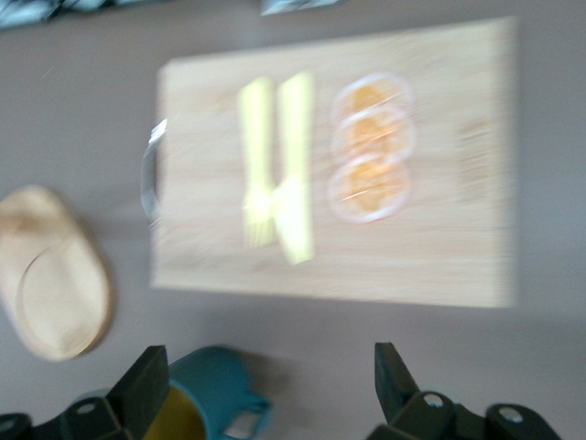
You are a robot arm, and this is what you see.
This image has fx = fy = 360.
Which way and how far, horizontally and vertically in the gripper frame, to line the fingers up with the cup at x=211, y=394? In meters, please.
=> left: 0.056 meters, then down: 0.093 meters
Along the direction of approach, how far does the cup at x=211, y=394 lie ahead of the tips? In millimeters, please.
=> 110 millimeters
